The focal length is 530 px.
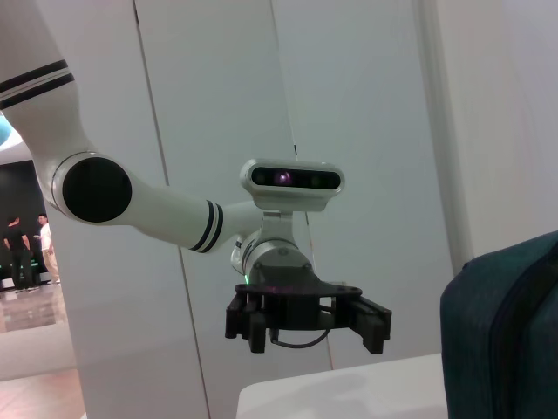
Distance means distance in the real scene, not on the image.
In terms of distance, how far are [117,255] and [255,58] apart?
2.291 ft

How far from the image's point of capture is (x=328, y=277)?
1522 millimetres

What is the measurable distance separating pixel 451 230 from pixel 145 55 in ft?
3.285

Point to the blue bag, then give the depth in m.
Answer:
[506, 332], 0.346 m

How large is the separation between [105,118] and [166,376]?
0.779 m

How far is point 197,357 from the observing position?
1570 mm

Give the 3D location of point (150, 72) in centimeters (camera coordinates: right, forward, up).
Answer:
(-39.2, 154.7, 40.2)

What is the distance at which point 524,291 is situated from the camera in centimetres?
35.5

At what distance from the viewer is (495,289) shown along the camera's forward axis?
0.370m

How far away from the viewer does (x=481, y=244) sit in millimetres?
1316

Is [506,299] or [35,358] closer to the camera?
[506,299]

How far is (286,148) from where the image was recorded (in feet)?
5.001

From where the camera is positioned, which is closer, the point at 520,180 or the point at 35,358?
the point at 520,180

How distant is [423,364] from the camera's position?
0.747 meters

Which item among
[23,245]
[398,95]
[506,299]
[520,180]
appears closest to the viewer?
[506,299]

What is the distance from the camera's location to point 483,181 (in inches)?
48.74

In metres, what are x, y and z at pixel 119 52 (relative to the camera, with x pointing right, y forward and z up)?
(-0.480, 1.548, 0.460)

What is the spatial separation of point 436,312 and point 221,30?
99.8cm
